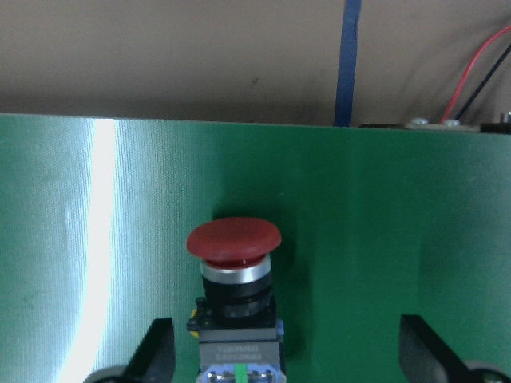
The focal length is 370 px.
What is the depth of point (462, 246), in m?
0.17
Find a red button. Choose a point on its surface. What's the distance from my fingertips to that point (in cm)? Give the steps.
Where the fingertips would meet: pixel (285, 327), depth ≈ 16.0 cm
Red button: pixel (236, 242), depth ≈ 14.2 cm
Forward = object depth − fingertip depth = 14.2 − 16.0 = -1.8 cm
Right of the fingertips ≈ -2.0 cm
Down from the fingertips ≈ -3.9 cm
Straight-line distance = √(forward² + right² + down²) = √((-1.8)² + (-2.0)² + (-3.9)²) = 4.7 cm
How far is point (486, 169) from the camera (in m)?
0.16
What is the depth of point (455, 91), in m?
0.22
